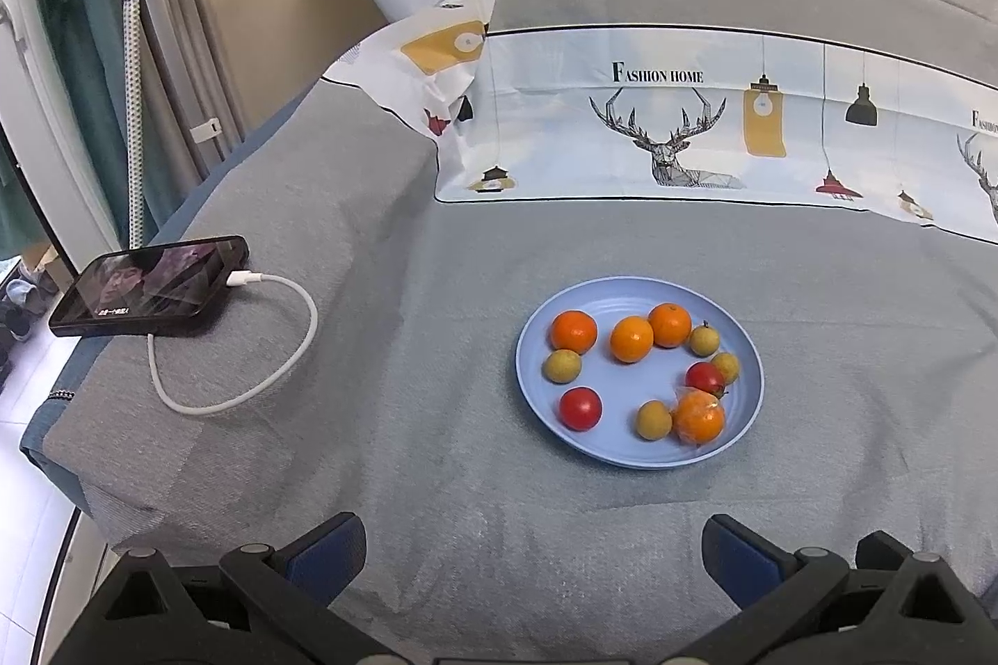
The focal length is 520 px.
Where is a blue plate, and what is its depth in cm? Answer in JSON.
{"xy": [623, 388], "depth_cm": 40.7}
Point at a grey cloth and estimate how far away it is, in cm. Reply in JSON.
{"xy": [928, 363], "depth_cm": 40.9}
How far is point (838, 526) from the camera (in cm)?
32.3
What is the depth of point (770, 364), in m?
0.421
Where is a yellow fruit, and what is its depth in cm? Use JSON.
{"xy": [654, 422], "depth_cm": 36.6}
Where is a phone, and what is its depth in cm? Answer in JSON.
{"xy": [163, 291], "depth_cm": 24.9}
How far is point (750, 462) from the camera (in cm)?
36.2
